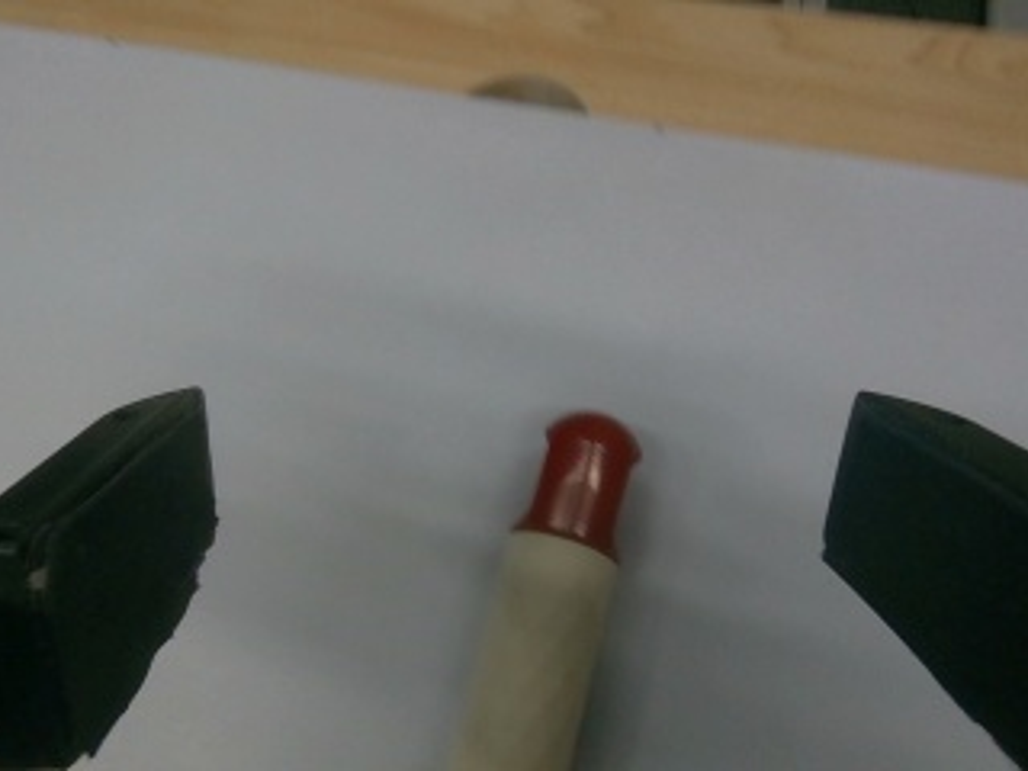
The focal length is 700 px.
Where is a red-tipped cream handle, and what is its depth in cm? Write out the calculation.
Pixel: (547, 621)
Endpoints: (498, 585), (604, 611)
Span in pixels = √((604 - 498)² + (611 - 585)²) = 109 px
Actual span ≈ 2.1 cm
Distance = focal length · actual span / span in pixels = 700 · 2.1 / 109 = 13.5 cm
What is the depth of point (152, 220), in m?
0.211
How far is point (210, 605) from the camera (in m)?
0.156
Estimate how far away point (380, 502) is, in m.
0.165
